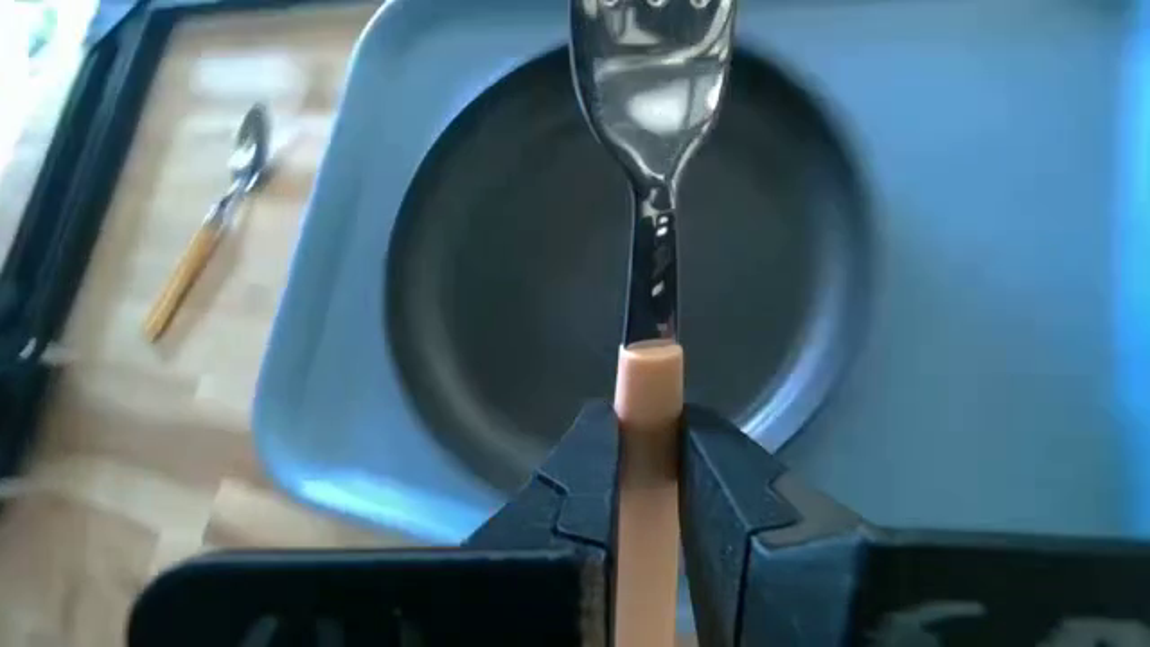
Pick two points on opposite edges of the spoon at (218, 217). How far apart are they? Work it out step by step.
Physical size: about 18.6 cm
Edge pixels: (164, 331), (268, 116)
Size in the image = sqrt((268 - 164)^2 + (331 - 116)^2) = 239 px
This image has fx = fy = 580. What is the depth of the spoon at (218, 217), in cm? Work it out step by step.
Distance from the camera = focal length * physical size / size in the image = 580 * 18.6 / 239 = 45.1 cm
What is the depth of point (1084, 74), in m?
0.263
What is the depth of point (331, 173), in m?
0.394
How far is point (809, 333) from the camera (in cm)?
26.2
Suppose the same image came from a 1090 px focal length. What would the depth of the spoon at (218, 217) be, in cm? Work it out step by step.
Distance from the camera = focal length * physical size / size in the image = 1090 * 18.6 / 239 = 84.8 cm
